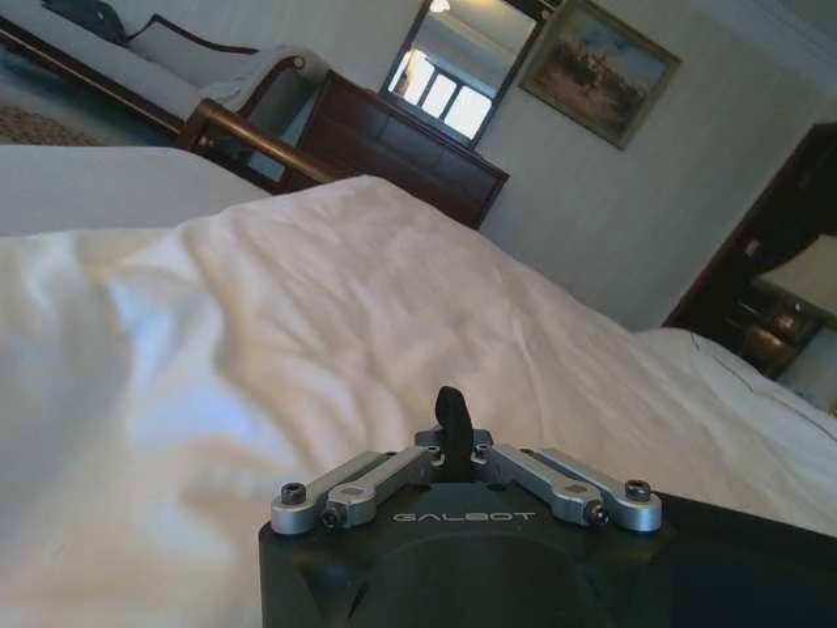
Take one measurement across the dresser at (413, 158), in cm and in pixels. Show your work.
Real size ≈ 113.7 cm
Edge pixels: (312, 108), (494, 199)
Apparent size = √((494 - 312)² + (199 - 108)²) = 203 px
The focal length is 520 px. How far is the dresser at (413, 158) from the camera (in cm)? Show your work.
Distance = focal length × real size / apparent size = 520 × 113.7 / 203 = 291.3 cm
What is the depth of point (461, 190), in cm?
297.9
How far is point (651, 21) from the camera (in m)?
3.10
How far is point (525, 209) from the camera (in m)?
3.45
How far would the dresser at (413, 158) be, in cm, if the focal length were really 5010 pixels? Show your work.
Distance = focal length × real size / apparent size = 5010 × 113.7 / 203 = 2806.1 cm
